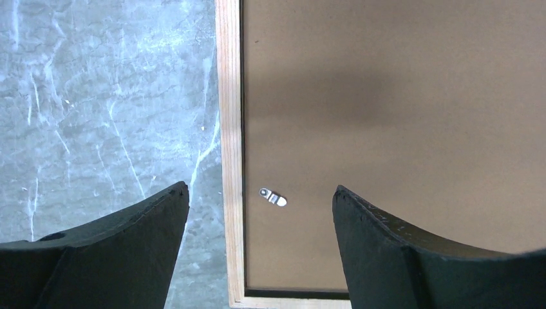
- How far would the fingers have to move in a straight line to touch the brown backing board @ [395, 90] in centimetres? A rough figure will do. Digits only.
= 12
- what depth is the small metal clip at
Give it in centimetres. A rough figure will do. Digits only.
= 23
- Tell me if the tool tip is pointed at the small metal clip with no more than 5 cm of miss.
= No.
